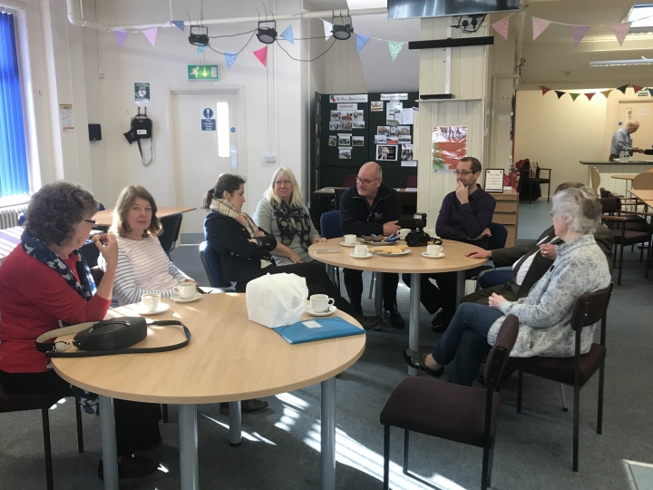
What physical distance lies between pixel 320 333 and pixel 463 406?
590 millimetres

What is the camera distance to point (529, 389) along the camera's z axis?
3258mm

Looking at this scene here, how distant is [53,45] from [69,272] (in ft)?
17.7

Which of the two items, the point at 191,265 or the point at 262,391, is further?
the point at 191,265

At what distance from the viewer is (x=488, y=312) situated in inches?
106

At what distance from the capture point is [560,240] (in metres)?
2.89

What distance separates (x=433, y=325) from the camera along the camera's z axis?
13.9ft

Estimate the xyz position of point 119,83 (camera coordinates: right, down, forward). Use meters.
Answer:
(-2.80, -2.19, 7.53)

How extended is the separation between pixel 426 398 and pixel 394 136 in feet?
20.7

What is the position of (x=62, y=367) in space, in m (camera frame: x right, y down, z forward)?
(-0.83, 0.38, 1.75)

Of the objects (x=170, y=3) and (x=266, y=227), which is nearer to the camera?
(x=266, y=227)

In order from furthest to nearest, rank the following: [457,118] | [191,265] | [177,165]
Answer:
1. [177,165]
2. [191,265]
3. [457,118]

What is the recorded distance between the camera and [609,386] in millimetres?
3321

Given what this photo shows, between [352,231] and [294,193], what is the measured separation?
1.72 ft

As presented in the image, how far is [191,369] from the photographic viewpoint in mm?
1725

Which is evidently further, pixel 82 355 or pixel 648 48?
pixel 648 48

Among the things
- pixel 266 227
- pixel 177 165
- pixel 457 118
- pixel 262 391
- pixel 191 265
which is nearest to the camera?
pixel 262 391

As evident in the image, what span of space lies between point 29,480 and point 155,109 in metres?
6.04

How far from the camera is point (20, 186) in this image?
20.9 ft

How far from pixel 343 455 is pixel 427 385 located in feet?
2.05

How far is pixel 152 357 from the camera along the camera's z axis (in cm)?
181

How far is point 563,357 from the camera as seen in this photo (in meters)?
2.49

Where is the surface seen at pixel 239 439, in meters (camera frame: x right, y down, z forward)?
(-0.41, 0.91, 2.63)
